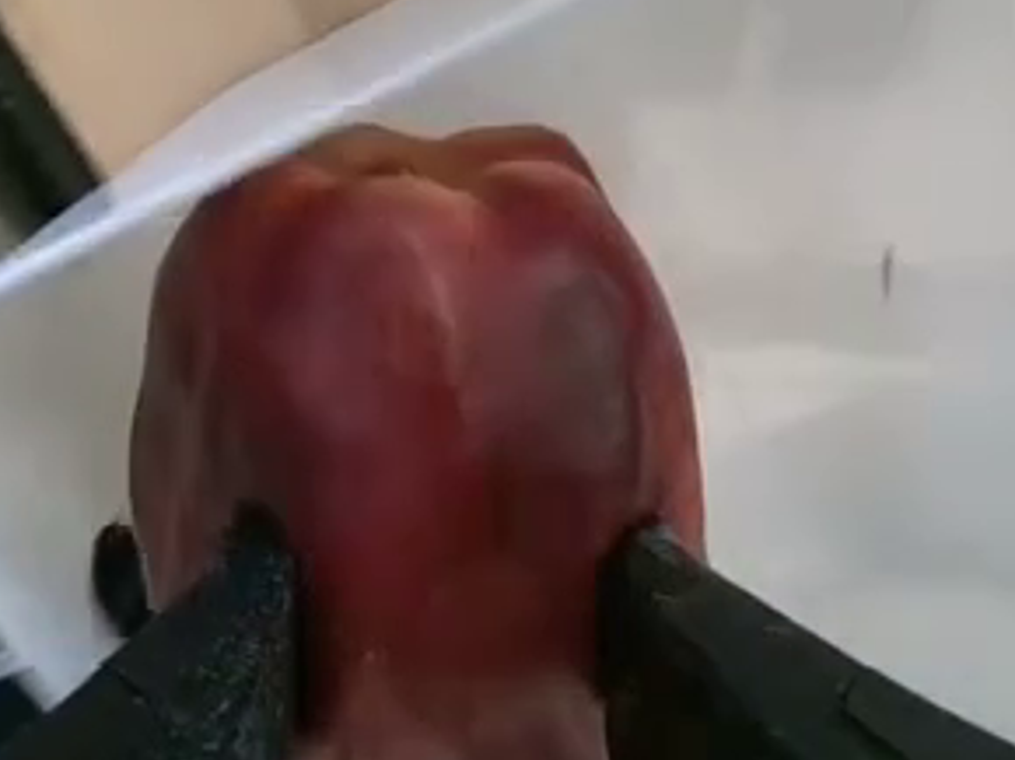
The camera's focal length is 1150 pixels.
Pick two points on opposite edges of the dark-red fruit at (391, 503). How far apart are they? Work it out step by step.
Actual size ≈ 6.0 cm
Edge pixels: (139, 535), (698, 465)
Size in pixels = √((698 − 139)² + (535 − 465)²) = 563 px
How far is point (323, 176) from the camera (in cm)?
11.3
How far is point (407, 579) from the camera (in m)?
0.104
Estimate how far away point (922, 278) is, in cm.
18.0
